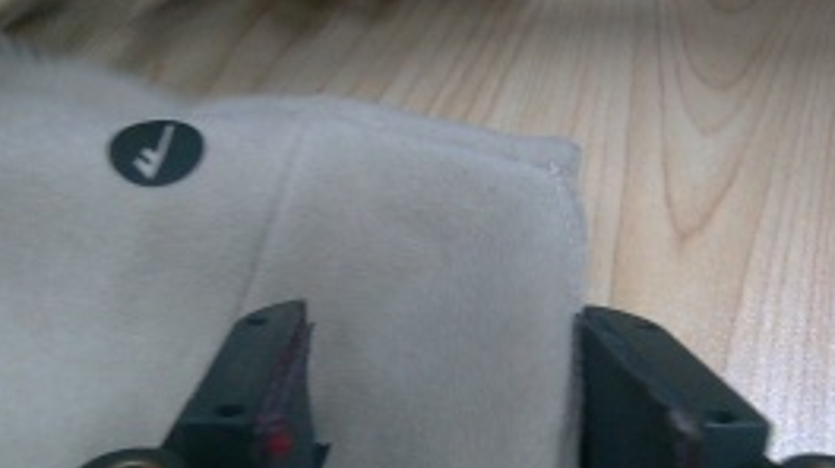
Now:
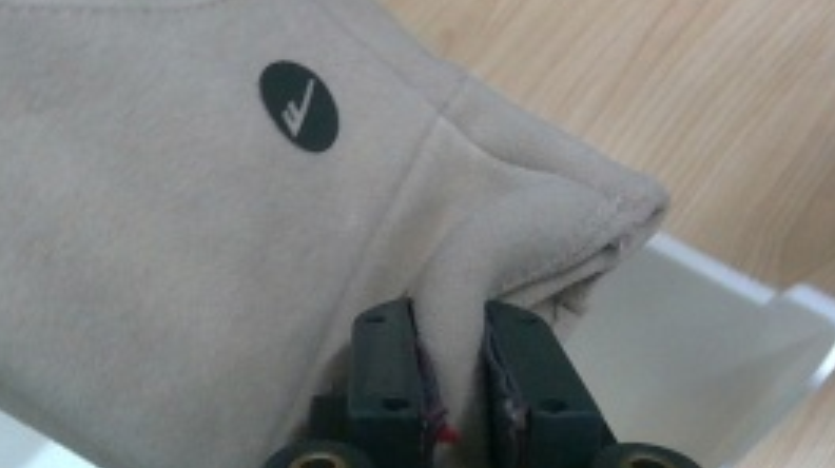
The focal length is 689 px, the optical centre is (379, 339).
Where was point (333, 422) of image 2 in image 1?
on the gripper
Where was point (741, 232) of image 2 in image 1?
out of view
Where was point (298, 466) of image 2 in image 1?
on the gripper
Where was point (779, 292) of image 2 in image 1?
out of view
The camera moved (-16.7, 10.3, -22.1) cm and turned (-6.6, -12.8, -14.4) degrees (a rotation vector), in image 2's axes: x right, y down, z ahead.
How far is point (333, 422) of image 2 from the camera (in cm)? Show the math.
Match in image 1: it moves with the camera, so can't triangulate
Estimated depth ~ 8.9 cm
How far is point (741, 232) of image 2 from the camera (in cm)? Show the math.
Match in image 1: out of view, so can't triangulate
Estimated depth ~ 31.4 cm
